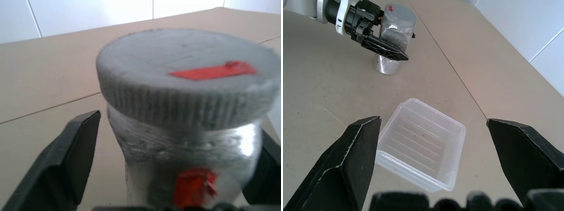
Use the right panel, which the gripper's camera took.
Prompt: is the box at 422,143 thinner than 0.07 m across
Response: no

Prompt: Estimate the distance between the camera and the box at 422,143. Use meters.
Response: 0.280 m

